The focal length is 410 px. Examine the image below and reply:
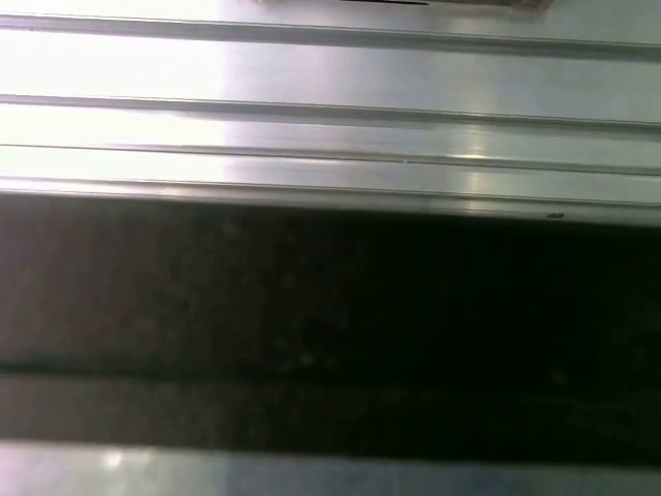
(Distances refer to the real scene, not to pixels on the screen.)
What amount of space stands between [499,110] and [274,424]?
17.7 cm

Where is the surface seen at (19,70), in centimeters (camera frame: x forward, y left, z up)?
(19.8, 15.1, 8.8)

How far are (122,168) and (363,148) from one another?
117 millimetres

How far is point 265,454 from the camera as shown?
161 mm

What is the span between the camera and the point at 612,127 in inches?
7.91

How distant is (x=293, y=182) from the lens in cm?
19.8

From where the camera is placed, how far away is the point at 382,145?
0.199m

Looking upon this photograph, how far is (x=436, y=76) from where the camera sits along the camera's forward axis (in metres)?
0.199

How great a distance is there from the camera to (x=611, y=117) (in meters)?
0.200

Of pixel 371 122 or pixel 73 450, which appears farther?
pixel 371 122

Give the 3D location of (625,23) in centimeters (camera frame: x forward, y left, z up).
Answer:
(20.1, -14.7, 11.3)

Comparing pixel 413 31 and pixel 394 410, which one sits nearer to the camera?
pixel 394 410

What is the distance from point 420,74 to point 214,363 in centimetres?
16.3

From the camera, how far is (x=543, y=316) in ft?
0.541

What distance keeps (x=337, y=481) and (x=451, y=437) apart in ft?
0.158

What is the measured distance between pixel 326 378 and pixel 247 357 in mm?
33

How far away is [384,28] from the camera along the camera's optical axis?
199 millimetres

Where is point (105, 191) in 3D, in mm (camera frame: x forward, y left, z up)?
(196, 107, 29)

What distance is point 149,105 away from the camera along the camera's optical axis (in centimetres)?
19.8

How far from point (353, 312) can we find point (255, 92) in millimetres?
116
